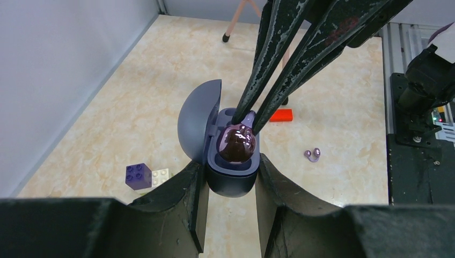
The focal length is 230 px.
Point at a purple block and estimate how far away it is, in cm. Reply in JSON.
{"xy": [138, 177], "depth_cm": 38.6}
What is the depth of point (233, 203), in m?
0.43
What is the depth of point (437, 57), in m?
0.38
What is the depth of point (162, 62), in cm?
66.4
